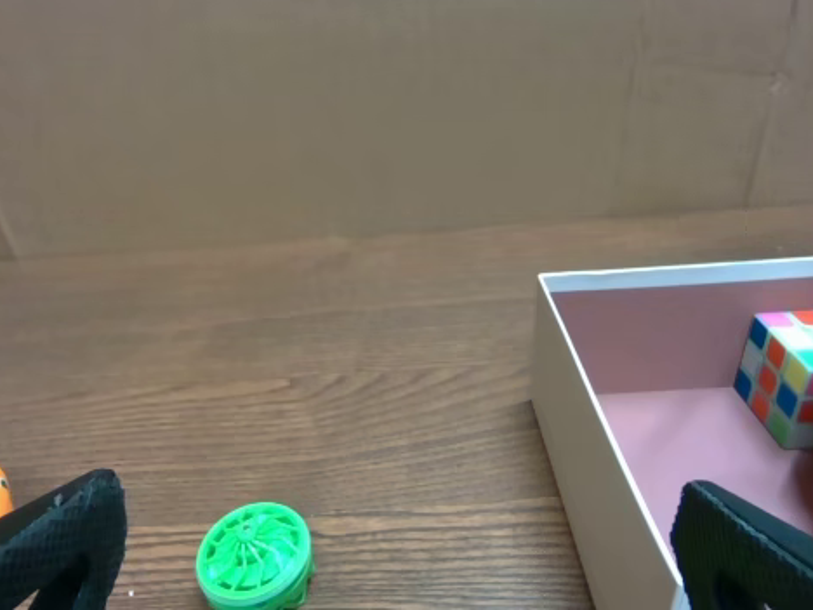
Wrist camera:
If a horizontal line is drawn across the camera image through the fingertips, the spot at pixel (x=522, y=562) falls below it.
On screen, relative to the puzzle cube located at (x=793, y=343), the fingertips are lower.
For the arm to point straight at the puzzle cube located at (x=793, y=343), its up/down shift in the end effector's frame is 3.3 in down.
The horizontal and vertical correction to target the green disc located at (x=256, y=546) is 2.6 in to the left and 5.4 in down.
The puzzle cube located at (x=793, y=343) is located 11.7 in from the end effector's fingertips.
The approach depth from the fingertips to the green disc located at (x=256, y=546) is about 4.2 in.
